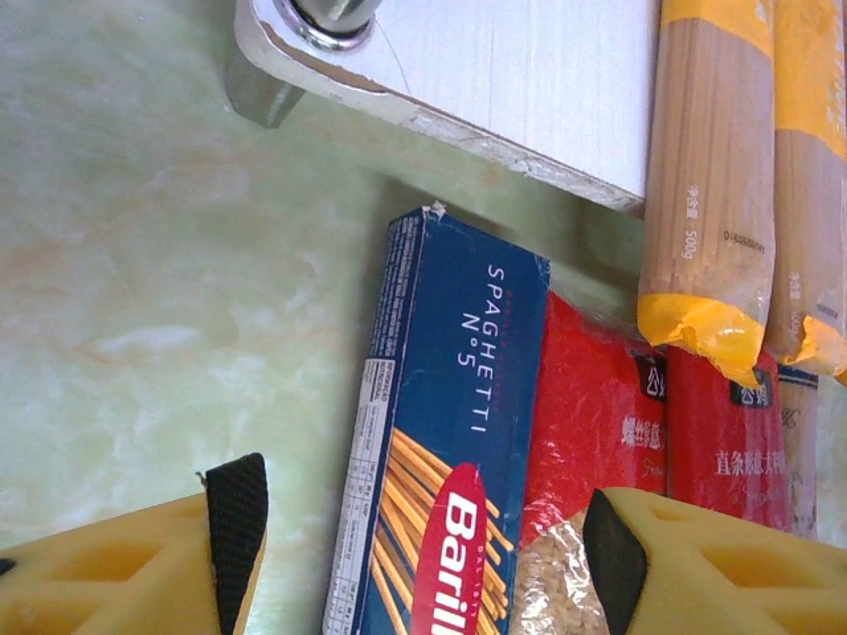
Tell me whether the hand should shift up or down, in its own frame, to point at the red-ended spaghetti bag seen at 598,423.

For pointing at the red-ended spaghetti bag seen at 598,423, the required vertical shift in the gripper frame is down.

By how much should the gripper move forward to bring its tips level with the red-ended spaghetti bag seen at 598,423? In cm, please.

Moving straight along its axis, the tool tip reaches the level of the red-ended spaghetti bag seen at 598,423 after 11.7 cm.

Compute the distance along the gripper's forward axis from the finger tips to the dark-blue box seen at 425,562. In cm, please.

The gripper's remaining advance to be level with the dark-blue box seen at 425,562 is 4.8 cm.

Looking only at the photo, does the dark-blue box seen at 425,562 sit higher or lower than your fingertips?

In the photo, the dark-blue box seen at 425,562 appears lower than the fingertips.

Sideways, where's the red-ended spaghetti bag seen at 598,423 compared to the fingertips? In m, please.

The left-right offset of the red-ended spaghetti bag seen at 598,423 with respect to the end effector is 0.077 m to the right.

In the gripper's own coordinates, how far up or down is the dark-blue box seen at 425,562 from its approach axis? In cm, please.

For the arm to point straight at the dark-blue box seen at 425,562, its up/down shift in the gripper frame is 9.2 cm down.

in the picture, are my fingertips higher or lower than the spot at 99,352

The fingertips are lower in the picture.

